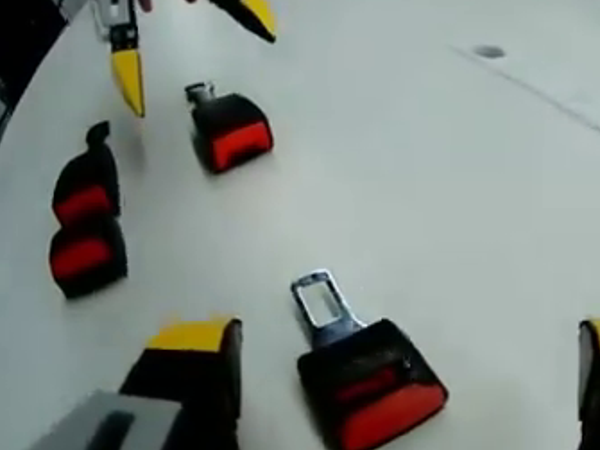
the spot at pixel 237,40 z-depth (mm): 458
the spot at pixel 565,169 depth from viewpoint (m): 0.226
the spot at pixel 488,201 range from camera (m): 0.220
